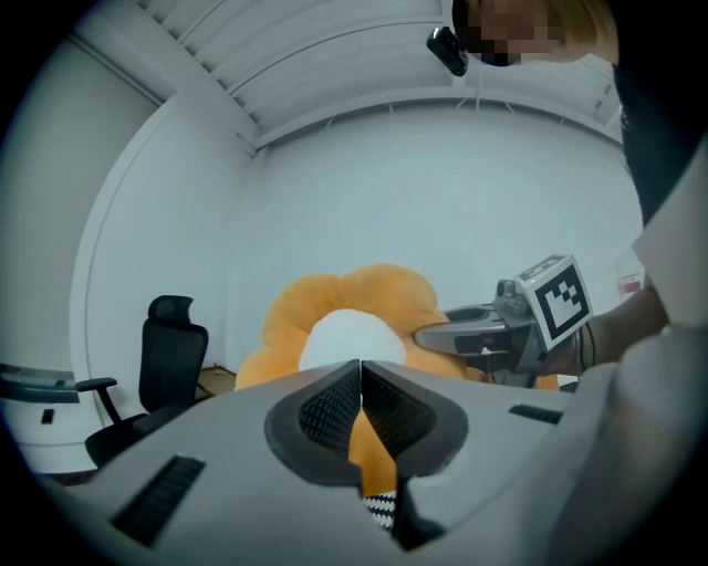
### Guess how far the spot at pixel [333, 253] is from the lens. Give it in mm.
899 mm

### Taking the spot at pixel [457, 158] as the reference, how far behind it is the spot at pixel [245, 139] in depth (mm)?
356 mm

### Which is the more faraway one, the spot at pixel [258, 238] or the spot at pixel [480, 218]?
the spot at pixel [258, 238]

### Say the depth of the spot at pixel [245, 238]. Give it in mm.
1148 mm

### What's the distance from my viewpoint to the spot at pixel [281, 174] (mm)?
1199 mm

